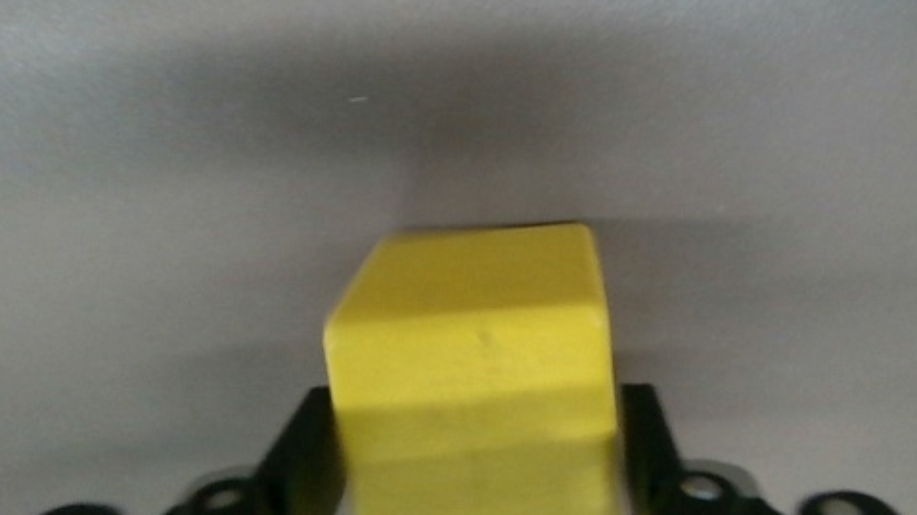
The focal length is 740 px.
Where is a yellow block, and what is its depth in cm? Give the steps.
Position in the image: (469, 337)
Edges: (336, 404), (613, 385)
Size in pixels = sqrt((613 - 336)**2 + (404 - 385)**2) = 278 px
Physical size ~ 5.0 cm
Distance = focal length * physical size / size in pixels = 740 * 5.0 / 278 = 13.3 cm
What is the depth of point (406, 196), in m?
0.18
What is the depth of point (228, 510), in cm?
10.9
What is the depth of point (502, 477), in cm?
13.3
